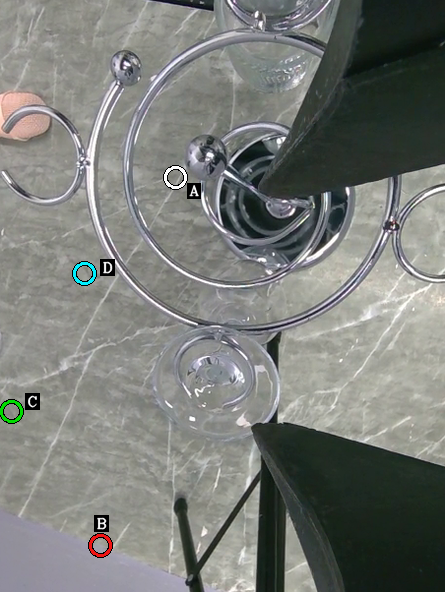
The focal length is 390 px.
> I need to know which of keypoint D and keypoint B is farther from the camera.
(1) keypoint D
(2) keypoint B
2
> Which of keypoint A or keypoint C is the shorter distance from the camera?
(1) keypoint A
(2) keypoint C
1
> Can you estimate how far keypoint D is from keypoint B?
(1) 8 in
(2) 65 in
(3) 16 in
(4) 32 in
3
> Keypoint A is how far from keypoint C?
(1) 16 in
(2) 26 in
1
